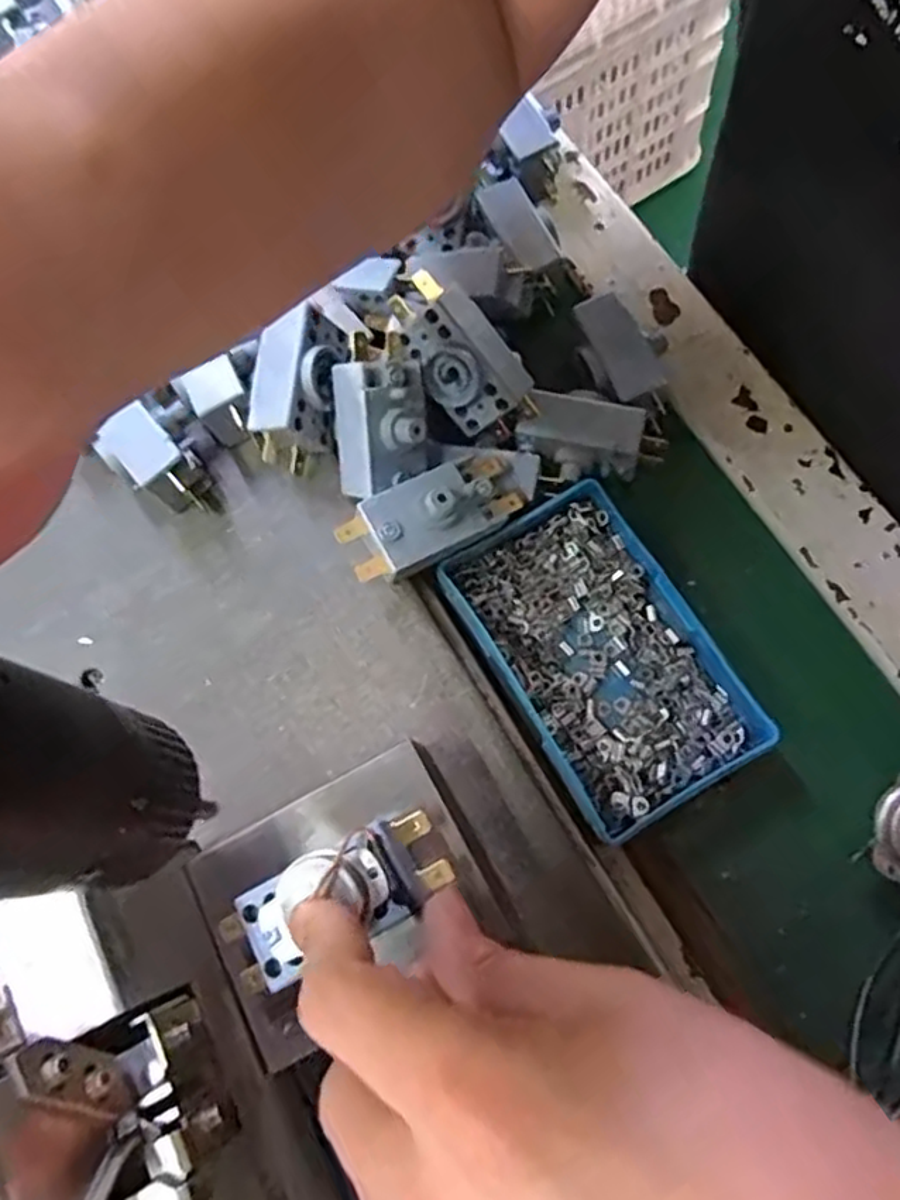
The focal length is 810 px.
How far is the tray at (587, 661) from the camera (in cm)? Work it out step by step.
Edges: (519, 517), (696, 796)
Actual size: about 12.0 cm
Apparent size = sqrt((696 - 519)^2 + (796 - 517)^2) = 330 px
Depth = focal length * actual size / apparent size = 810 * 12.0 / 330 = 29.5 cm
